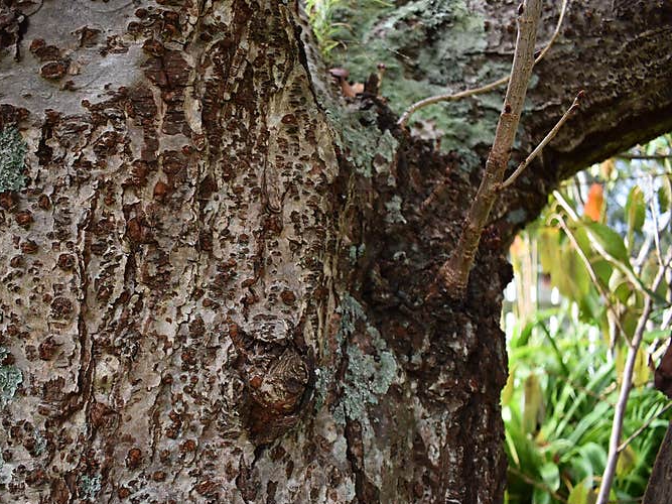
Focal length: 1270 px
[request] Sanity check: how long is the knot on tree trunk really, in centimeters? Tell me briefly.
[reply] Approximately 6.6 cm.
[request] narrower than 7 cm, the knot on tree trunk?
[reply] yes
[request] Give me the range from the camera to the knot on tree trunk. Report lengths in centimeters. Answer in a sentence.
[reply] Its depth is about 81.6 cm.
